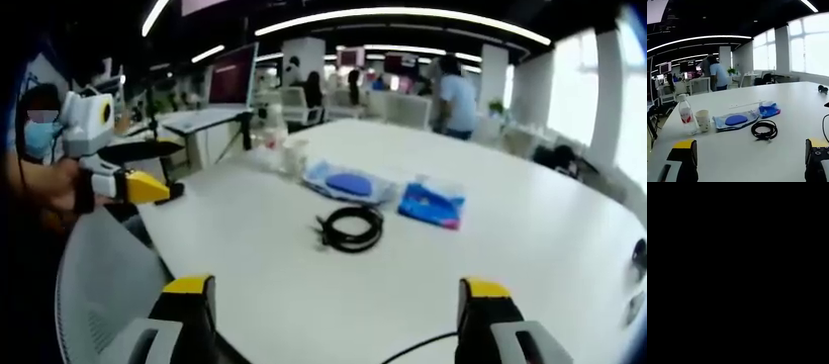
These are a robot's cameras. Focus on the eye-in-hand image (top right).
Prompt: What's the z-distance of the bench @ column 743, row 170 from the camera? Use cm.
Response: Maybe 19.5 centimeters.

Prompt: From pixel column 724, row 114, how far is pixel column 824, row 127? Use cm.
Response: About 55.0 centimeters apart.

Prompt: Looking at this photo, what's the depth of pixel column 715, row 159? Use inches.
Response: Its depth is about 9.4 inches.

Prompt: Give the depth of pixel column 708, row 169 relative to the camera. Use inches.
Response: It's about 7.8 inches away.

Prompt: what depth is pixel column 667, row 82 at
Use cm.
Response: It's about 233.6 centimeters away.

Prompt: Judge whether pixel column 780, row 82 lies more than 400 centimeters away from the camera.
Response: no

